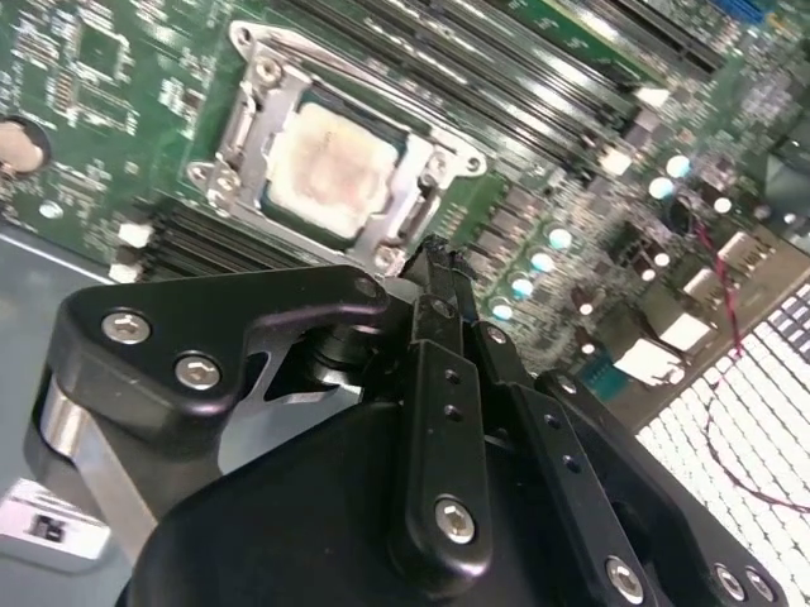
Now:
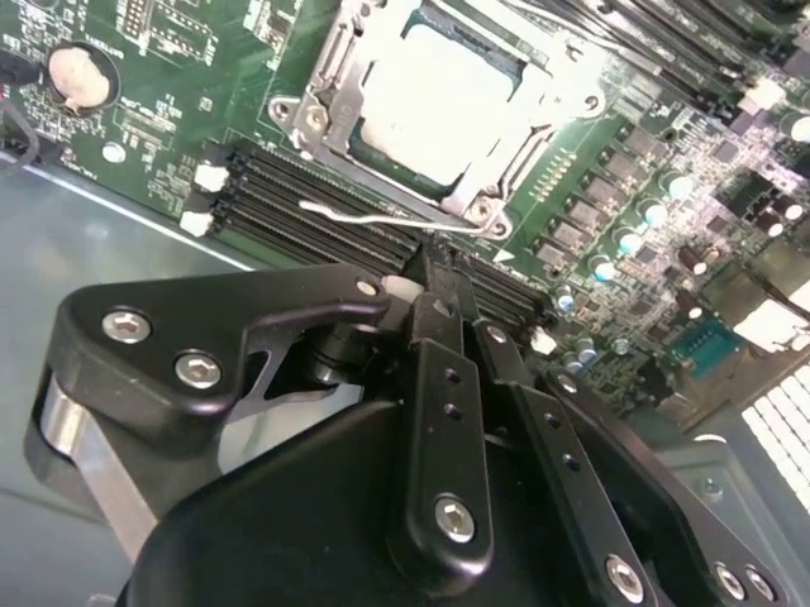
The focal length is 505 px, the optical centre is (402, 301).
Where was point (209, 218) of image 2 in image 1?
[138, 269]
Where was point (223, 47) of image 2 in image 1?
[143, 120]
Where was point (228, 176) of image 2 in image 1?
[152, 233]
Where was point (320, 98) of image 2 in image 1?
[231, 163]
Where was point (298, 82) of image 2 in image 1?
[210, 150]
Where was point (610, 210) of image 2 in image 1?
[503, 257]
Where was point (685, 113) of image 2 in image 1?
[558, 172]
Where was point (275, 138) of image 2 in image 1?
[195, 197]
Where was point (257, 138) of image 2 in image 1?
[180, 196]
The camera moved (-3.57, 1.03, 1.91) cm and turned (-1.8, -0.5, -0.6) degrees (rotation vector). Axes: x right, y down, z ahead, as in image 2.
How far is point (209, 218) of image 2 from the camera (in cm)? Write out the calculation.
In image 1: (138, 269)
Lens distortion: small
Without the rotation = (138, 269) rotated by (1.8, 0.5, 0.6) degrees = (143, 250)
Disparity in x = 143 - 209 = -66 px
Pixels from centre = 143 - 402 = -259 px
Depth = (focal length × move right - pixels from centre × move ahead) / disparity = (505 × (-3.57) - (-259) × 1.91) / (-66) = (-1802.85 - (-494.69)) / (-66) = -1308.16 / (-66) = 19.8 cm
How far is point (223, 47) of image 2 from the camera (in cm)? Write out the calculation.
In image 1: (143, 120)
Lens distortion: small
Without the rotation = (143, 120) rotated by (1.8, 0.5, 0.6) degrees = (147, 100)
Disparity in x = 147 - 223 = -76 px
Pixels from centre = 147 - 402 = -255 px
Depth = (focal length × move right - pixels from centre × move ahead) / disparity = (505 × (-3.57) - (-255) × 1.91) / (-76) = (-1802.85 - (-487.05)) / (-76) = -1315.8 / (-76) = 17.3 cm
